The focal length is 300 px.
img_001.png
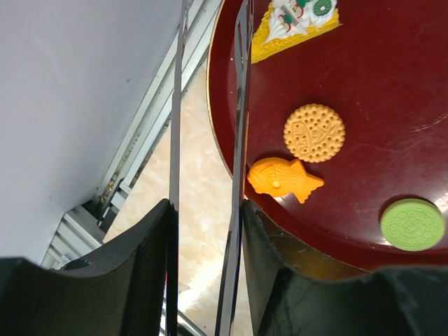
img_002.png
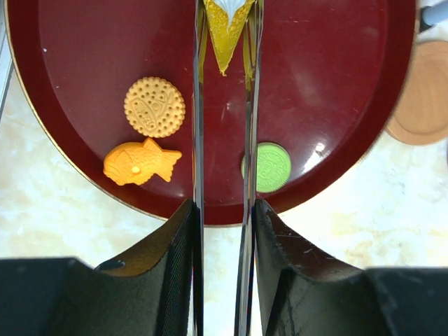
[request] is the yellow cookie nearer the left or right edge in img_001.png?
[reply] right
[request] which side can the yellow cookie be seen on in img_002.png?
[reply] left
